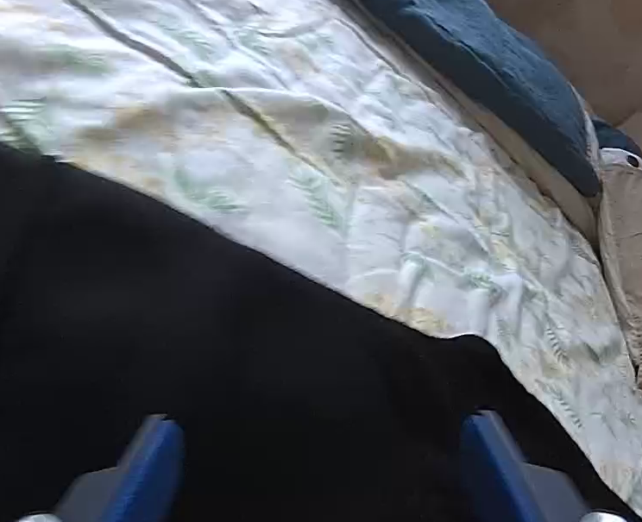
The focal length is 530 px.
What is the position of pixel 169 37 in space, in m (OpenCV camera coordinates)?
(-0.101, -0.151, 0.325)

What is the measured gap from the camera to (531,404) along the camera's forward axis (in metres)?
0.324

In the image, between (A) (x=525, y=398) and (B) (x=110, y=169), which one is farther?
(A) (x=525, y=398)

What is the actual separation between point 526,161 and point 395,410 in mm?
694

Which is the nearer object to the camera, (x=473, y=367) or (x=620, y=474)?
(x=473, y=367)

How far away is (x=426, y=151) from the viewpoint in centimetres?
52.5

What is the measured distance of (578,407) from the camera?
45.7cm

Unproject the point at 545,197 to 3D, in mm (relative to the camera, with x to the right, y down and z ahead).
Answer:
(381, -111, 841)

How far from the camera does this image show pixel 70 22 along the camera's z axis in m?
0.257

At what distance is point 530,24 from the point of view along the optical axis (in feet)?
4.873

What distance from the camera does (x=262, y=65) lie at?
39.2cm

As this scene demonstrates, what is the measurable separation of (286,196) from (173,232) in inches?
4.93

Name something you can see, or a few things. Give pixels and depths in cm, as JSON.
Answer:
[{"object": "black pants", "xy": [168, 385], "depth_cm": 16.5}]

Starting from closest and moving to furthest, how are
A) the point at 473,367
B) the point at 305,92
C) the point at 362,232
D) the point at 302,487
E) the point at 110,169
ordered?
the point at 302,487 → the point at 110,169 → the point at 473,367 → the point at 362,232 → the point at 305,92

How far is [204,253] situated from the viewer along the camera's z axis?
20.2 centimetres

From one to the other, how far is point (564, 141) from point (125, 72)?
76.5 centimetres

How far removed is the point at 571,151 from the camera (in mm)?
826
